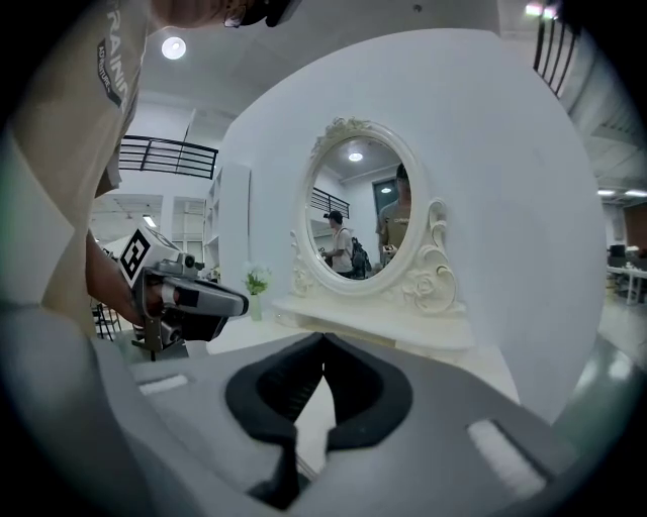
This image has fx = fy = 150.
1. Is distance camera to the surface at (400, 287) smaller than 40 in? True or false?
True
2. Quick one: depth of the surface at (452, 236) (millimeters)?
About 339 mm
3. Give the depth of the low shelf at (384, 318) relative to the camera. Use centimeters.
About 42.1 cm
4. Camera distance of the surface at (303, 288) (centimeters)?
About 69.7 cm
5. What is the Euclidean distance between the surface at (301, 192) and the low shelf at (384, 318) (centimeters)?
About 63.3 cm
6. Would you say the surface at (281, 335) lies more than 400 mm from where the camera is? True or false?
True
